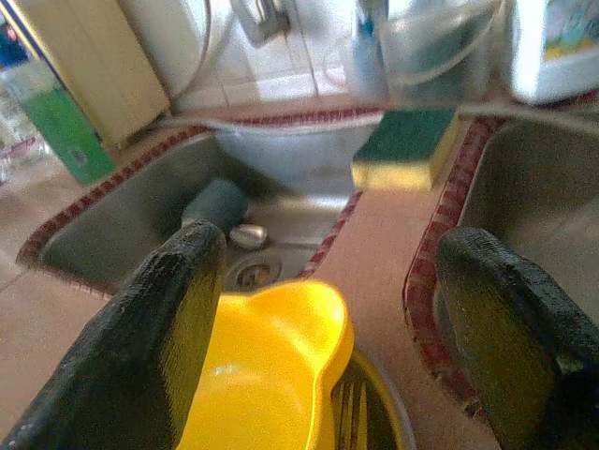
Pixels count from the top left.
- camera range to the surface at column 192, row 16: 59.1 cm
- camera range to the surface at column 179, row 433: 7.1 cm
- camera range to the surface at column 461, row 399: 16.2 cm
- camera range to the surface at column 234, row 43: 58.6 cm
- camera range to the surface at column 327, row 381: 12.6 cm
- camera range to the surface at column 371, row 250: 25.9 cm
